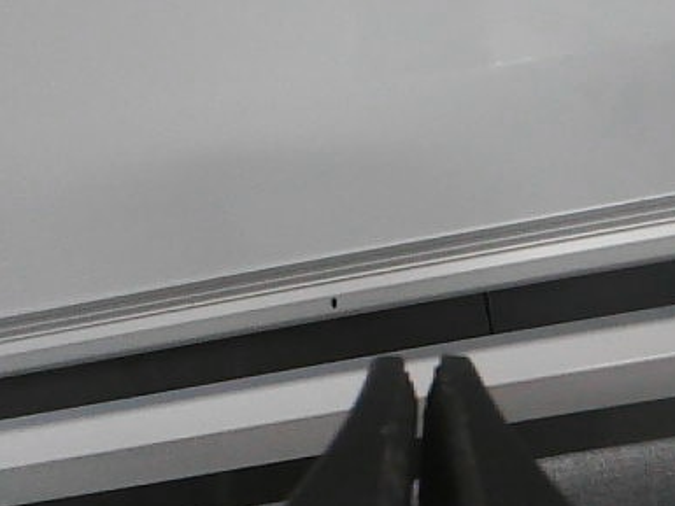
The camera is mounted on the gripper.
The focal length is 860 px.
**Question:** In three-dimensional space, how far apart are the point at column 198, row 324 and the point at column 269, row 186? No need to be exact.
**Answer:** 2 in

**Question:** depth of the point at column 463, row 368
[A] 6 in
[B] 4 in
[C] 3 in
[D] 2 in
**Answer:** B

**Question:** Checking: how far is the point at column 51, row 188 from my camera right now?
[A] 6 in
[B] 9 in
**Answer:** B

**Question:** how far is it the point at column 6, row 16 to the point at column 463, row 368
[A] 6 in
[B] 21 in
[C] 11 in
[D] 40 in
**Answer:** A

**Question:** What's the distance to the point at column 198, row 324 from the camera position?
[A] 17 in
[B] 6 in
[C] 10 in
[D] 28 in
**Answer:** C

